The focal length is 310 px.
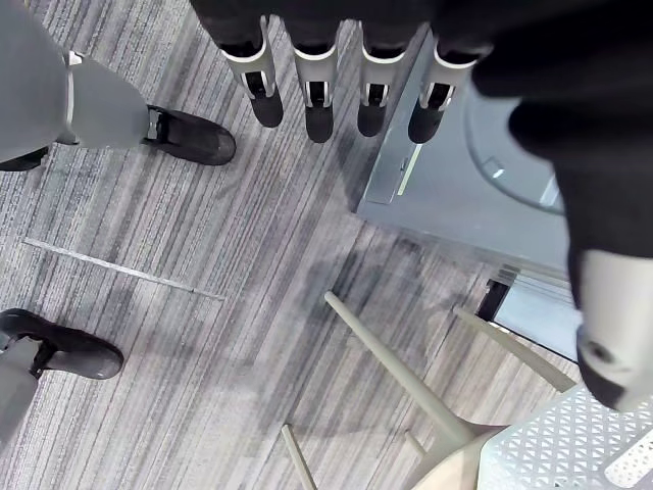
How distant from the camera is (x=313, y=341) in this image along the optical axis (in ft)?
2.328

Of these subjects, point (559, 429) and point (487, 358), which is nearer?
point (559, 429)

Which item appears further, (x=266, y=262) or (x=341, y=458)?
(x=341, y=458)

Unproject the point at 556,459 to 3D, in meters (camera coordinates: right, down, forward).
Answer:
(0.201, 0.191, 0.282)

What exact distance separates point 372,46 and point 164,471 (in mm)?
852

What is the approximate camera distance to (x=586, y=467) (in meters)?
0.271

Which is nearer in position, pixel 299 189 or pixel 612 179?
pixel 612 179

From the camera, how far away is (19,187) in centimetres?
45.9

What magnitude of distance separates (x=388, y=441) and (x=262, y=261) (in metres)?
0.670

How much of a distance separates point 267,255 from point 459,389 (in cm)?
77.6

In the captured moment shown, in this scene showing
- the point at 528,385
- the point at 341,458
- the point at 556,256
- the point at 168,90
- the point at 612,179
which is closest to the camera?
the point at 612,179

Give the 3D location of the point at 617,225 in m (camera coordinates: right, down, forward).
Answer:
(0.074, -0.007, 0.081)

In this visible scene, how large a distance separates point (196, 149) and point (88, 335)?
375mm

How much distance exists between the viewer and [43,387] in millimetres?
530

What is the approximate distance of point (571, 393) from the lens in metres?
0.349

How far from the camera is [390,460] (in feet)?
3.018

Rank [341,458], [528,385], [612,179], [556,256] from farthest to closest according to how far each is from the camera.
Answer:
[528,385] → [341,458] → [556,256] → [612,179]

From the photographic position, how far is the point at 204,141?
507 millimetres

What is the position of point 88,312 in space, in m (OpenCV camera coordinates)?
(-0.434, 0.105, 0.529)

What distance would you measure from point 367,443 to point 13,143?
0.950 metres

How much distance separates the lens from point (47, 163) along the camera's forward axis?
1.527 ft

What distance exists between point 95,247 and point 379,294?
0.574 m

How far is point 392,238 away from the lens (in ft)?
2.392
